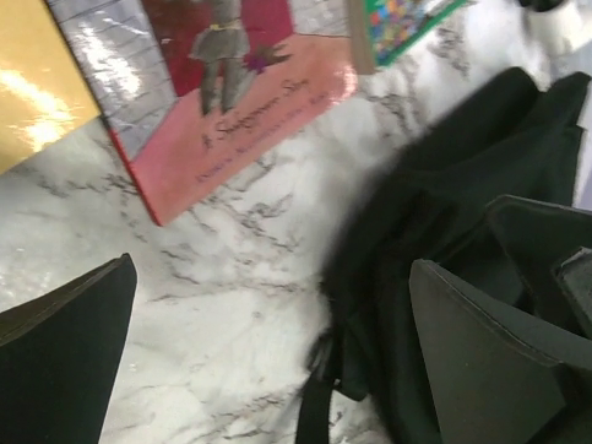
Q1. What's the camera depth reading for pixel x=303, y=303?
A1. About 30.0 cm

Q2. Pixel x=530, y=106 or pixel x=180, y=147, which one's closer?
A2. Pixel x=180, y=147

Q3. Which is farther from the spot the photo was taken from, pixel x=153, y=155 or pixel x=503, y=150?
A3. Pixel x=503, y=150

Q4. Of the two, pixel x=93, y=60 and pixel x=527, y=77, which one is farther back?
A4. Pixel x=527, y=77

